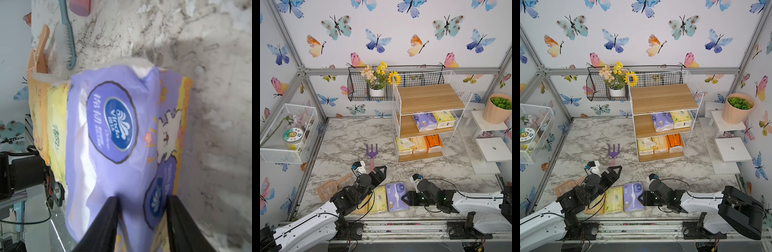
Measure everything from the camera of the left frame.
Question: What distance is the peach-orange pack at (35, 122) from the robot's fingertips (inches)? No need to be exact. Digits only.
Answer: 8

